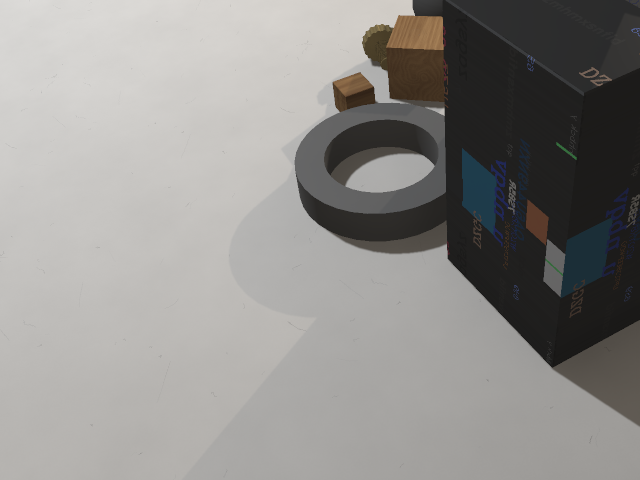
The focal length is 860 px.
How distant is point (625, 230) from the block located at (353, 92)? 10 inches
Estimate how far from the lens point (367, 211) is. 21 inches
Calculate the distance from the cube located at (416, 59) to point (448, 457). 12 inches
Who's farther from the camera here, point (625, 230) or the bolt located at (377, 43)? the bolt located at (377, 43)
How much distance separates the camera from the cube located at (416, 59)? 25 inches
